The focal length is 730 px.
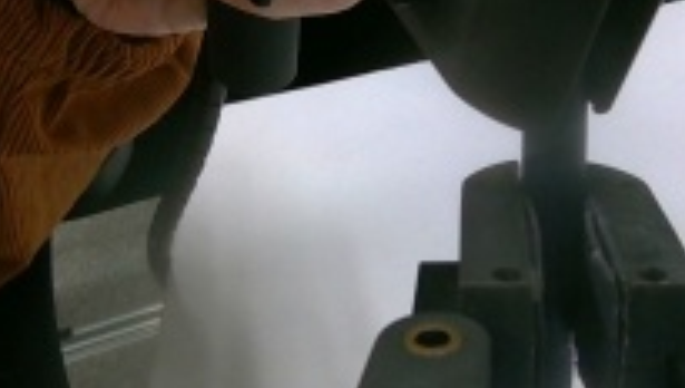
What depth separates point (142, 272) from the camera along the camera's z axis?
5.160 ft

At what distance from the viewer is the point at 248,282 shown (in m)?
0.36

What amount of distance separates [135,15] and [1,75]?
58mm

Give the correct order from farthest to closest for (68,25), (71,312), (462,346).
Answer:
(71,312) → (68,25) → (462,346)

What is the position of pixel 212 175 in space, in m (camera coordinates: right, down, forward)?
(-0.076, -0.011, 0.461)

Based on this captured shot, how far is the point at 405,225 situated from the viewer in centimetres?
36.9

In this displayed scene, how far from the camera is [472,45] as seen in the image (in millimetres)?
82

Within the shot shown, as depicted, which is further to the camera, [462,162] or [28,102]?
[462,162]

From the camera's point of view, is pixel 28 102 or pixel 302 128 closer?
pixel 28 102

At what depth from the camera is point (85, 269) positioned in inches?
64.56

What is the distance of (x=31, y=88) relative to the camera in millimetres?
245

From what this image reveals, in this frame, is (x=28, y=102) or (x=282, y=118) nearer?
(x=28, y=102)

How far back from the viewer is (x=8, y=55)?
0.24 m

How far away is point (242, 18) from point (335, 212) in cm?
20.8

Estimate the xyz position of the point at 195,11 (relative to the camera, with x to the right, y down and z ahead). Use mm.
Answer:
(-39, -50, 209)

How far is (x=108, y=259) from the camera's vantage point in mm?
1649

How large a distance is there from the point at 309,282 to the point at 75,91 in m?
0.14

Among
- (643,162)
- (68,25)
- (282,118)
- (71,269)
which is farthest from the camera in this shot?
(71,269)

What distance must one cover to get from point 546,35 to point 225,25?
5.45 inches

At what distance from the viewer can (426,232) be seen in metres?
0.36

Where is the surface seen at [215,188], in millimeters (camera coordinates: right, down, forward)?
(-71, -3, 447)

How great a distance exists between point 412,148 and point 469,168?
46 mm

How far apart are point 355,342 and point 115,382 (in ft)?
3.63
